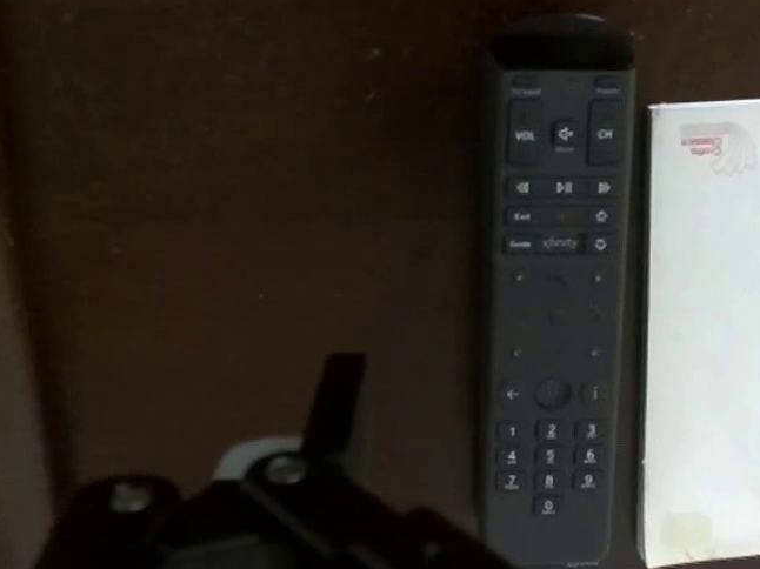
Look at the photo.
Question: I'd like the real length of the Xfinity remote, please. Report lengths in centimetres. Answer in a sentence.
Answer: I'd put the Xfinity remote at 19.5 cm.

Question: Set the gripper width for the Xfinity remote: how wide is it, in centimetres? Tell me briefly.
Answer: About 4.6 cm across.

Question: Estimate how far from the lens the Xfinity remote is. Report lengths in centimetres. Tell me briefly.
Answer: About 26.1 cm from the camera.

